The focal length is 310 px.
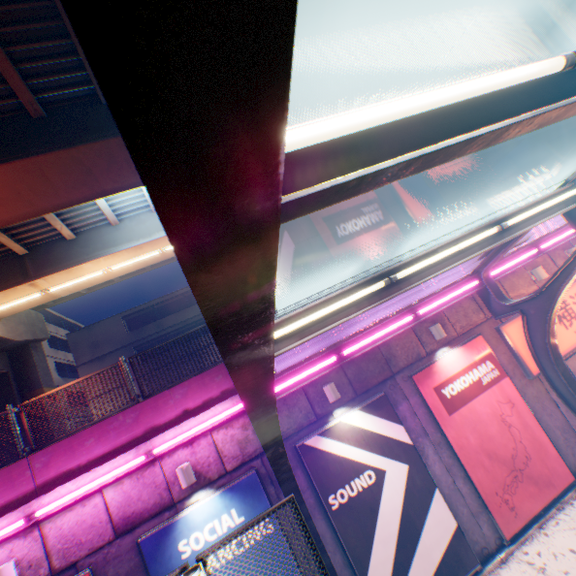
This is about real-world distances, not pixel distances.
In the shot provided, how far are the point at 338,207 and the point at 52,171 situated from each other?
3065cm

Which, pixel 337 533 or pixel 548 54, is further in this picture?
pixel 548 54

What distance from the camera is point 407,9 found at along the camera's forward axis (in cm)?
1096

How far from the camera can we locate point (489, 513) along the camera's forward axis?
7336mm

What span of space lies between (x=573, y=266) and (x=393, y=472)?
240 inches

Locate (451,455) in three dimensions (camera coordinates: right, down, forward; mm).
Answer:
(4233, 4333, 7790)

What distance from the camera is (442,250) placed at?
5.05 meters

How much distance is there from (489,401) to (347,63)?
1194 cm

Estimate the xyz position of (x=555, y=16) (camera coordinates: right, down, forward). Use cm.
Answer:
(1234, -1247, 1436)

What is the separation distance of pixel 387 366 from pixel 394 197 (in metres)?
32.8

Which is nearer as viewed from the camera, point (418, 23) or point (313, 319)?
point (313, 319)

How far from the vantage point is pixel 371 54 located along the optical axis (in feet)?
37.9

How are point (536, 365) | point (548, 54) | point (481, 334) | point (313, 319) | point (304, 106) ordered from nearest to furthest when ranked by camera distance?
point (313, 319) < point (536, 365) < point (481, 334) < point (304, 106) < point (548, 54)

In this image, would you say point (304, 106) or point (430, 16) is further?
point (430, 16)

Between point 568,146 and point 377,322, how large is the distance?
1274 inches

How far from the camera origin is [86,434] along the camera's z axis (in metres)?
6.91

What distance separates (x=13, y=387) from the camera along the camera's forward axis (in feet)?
48.7

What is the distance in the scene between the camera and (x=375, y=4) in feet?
33.7

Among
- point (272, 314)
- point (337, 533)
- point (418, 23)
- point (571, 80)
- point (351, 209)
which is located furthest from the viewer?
point (351, 209)

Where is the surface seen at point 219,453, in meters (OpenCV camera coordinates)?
(-1.57, 3.84, 7.12)

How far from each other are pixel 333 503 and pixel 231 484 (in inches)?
93.1

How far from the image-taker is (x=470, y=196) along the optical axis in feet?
76.9

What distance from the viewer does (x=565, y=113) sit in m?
2.15
